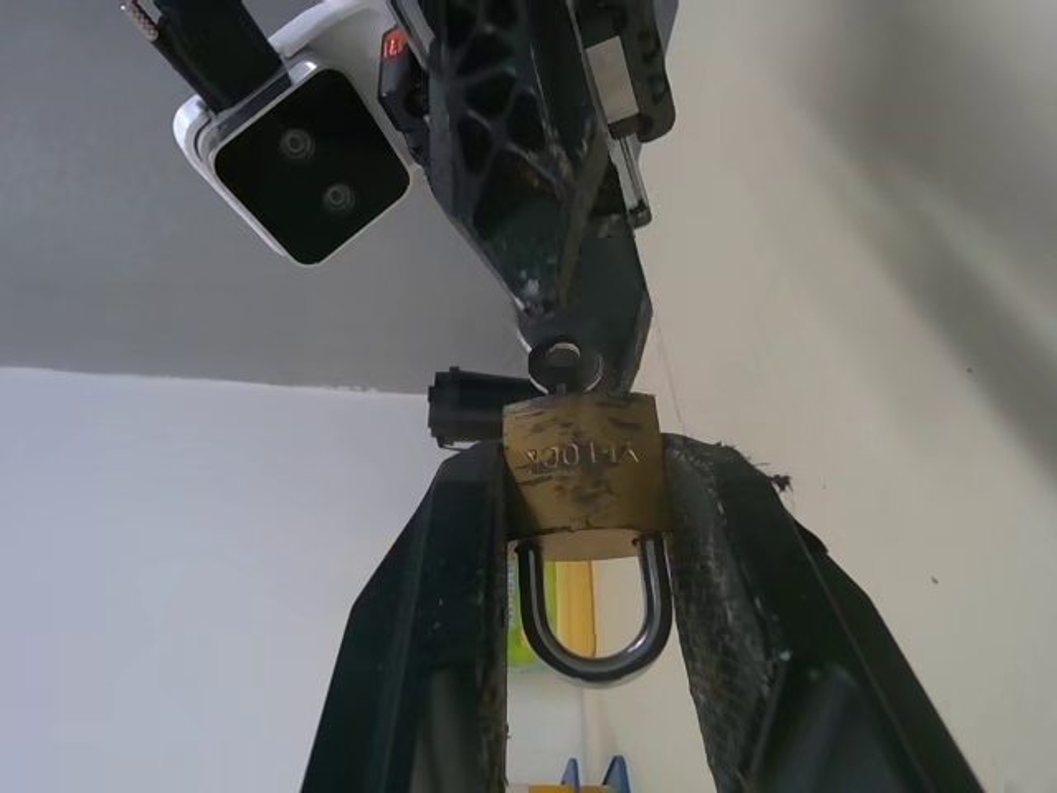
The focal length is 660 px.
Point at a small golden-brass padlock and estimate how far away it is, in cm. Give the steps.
Location: (585, 455)
Edge pixels: (581, 396), (592, 559)
Apparent span = √((592 − 581)² + (559 − 396)²) = 163 px
Actual span ≈ 2.4 cm
Depth = focal length × actual span ÷ apparent span = 660 × 2.4 ÷ 163 = 9.7 cm
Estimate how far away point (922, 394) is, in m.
0.209
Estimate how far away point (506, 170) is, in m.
0.088
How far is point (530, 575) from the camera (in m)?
0.094
